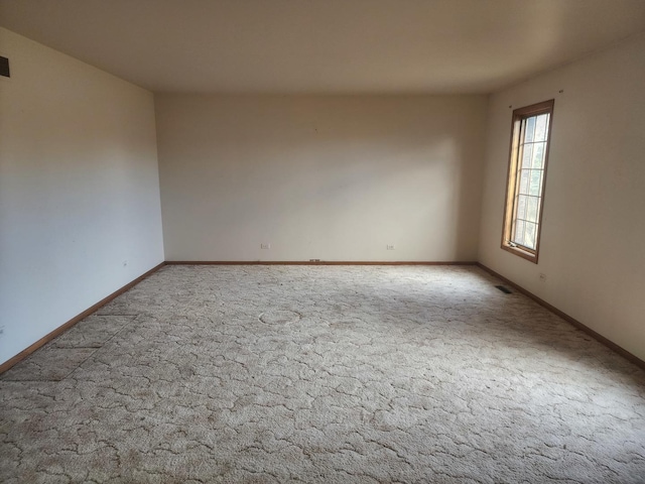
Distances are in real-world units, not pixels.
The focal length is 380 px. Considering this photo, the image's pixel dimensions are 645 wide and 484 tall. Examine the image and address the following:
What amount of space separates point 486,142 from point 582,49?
246 cm

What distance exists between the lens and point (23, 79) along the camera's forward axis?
3115 millimetres

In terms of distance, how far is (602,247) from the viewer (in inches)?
135

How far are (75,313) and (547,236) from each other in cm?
506

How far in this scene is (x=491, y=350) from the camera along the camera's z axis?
10.8 ft

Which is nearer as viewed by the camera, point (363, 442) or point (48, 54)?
point (363, 442)

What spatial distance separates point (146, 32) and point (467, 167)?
15.4 feet

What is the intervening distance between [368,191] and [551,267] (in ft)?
9.13

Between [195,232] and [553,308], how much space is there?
5029 mm

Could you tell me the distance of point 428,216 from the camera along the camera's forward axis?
6.08m

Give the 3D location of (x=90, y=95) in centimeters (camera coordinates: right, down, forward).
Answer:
(-246, -155, 404)

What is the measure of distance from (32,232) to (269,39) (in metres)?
2.56

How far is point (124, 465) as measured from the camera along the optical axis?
2.00m

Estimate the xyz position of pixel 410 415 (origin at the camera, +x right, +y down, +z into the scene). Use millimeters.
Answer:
(556, 1095, 2402)

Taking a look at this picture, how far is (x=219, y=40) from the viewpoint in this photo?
3.19 meters

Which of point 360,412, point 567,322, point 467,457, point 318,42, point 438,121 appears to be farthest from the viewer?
point 438,121

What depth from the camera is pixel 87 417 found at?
2357mm

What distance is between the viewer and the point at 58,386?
270 centimetres

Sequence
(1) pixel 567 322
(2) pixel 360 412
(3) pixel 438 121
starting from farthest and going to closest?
(3) pixel 438 121, (1) pixel 567 322, (2) pixel 360 412

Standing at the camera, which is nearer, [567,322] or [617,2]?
[617,2]

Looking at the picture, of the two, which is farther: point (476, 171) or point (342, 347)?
point (476, 171)

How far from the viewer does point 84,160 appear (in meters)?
3.93

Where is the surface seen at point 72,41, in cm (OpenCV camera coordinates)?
(-214, -171, 325)
